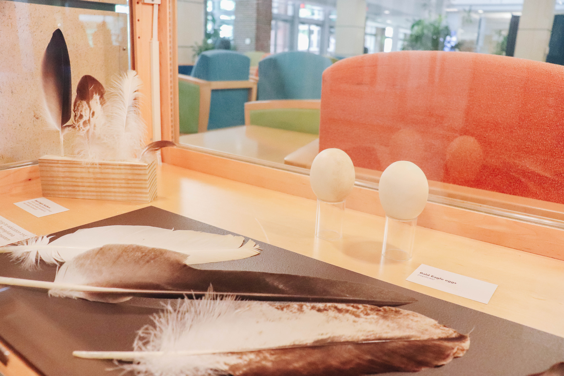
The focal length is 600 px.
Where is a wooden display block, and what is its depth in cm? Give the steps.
Location: (99, 179)
Endpoints: (40, 175), (156, 184)
Size in pixels = √((156 − 40)² + (184 − 175)²) = 116 px
Real size ≈ 15.2 cm
Depth = focal length × real size ÷ size in pixels = 600 × 15.2 ÷ 116 = 78.6 cm
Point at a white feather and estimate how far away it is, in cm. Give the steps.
Location: (125, 116)
Endpoints: (125, 74), (126, 159)
Size in pixels = √((126 − 125)² + (159 − 74)²) = 85 px
Real size ≈ 11.6 cm
Depth = focal length × real size ÷ size in pixels = 600 × 11.6 ÷ 85 = 81.9 cm
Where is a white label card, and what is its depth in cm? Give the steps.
Location: (453, 283)
Endpoints: (412, 273), (492, 294)
Size in pixels = √((492 − 412)² + (294 − 273)²) = 83 px
Real size ≈ 8.2 cm
Depth = focal length × real size ÷ size in pixels = 600 × 8.2 ÷ 83 = 59.3 cm
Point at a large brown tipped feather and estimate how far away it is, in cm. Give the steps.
Location: (188, 278)
Endpoints: (61, 266), (416, 300)
Size in pixels = √((416 − 61)² + (300 − 266)²) = 357 px
Real size ≈ 33.8 cm
Depth = focal length × real size ÷ size in pixels = 600 × 33.8 ÷ 357 = 56.8 cm
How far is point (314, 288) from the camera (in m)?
0.557
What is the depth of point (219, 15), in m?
0.995
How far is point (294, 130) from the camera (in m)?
0.969
